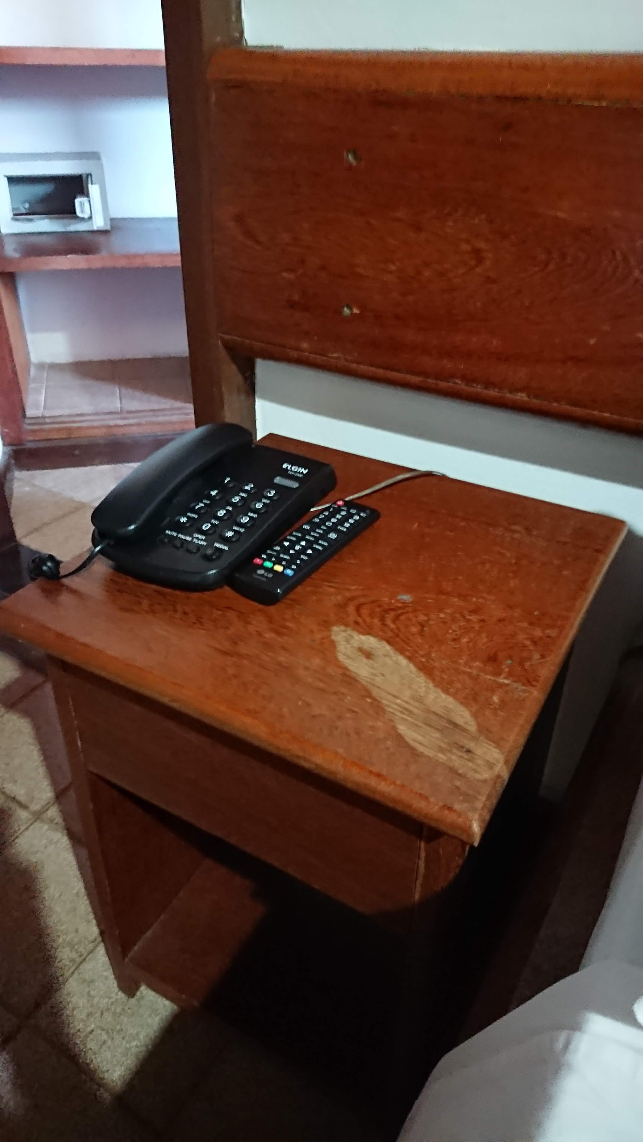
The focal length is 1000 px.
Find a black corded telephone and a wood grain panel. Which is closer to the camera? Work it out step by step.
Black corded telephone: at (201, 508), depth ~ 79.1 cm
Wood grain panel: at (253, 797), depth ~ 71.7 cm
Compare the depths: 71.7 < 79.1
Closer to the camera: wood grain panel
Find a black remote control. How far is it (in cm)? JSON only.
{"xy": [301, 552], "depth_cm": 77.5}
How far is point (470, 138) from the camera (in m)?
0.75
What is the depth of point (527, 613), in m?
0.73
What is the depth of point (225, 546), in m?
0.76
